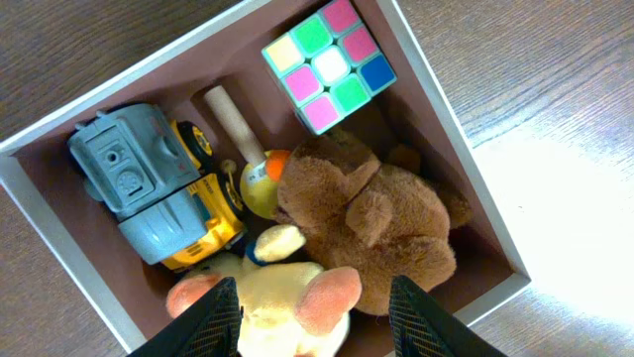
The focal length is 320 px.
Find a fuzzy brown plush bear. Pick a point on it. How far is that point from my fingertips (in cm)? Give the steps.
Where the fingertips would meet: at (315, 293), depth ≈ 9.5 cm
Fuzzy brown plush bear: at (369, 212), depth ≈ 16.5 cm
Forward = object depth − fingertip depth = 16.5 − 9.5 = 7.0 cm
Right of the fingertips ≈ 2.7 cm
Down from the fingertips ≈ -1.7 cm
Straight-line distance = √(forward² + right² + down²) = √(7.0² + 2.7² + (-1.7)²) = 7.7 cm
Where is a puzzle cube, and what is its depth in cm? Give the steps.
Pixel: (329, 64)
Edge pixels: (300, 23), (357, 109)
Span in the image = √((357 − 300)² + (109 − 23)²) = 103 px
True span ≈ 5.6 cm
Distance from the camera = focal length × true span / span in the image = 320 × 5.6 / 103 = 17.4 cm
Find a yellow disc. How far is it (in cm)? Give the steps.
Pixel: (259, 187)
Edge pixels: (258, 166), (258, 214)
Span in the image = 214 − 166 = 48 px
True span ≈ 3.4 cm
Distance from the camera = focal length × true span / span in the image = 320 × 3.4 / 48 = 22.7 cm
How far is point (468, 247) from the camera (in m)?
0.206
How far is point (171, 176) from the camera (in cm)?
16.9
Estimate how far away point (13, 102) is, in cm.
22.4
